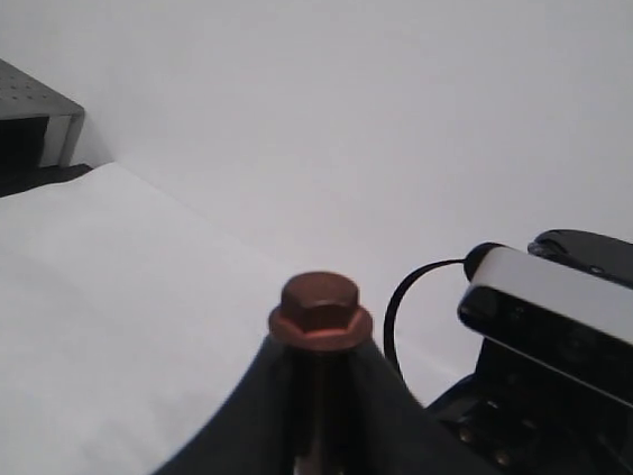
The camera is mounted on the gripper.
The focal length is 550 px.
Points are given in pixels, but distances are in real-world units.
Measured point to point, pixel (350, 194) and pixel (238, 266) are 16.0 cm apart.
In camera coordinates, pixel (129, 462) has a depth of 37.4 cm.
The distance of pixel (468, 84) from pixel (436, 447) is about 54.9 cm.
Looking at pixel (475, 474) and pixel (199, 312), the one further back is pixel (199, 312).
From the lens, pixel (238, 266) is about 66.5 cm away.
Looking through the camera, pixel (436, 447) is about 7.5 cm away.
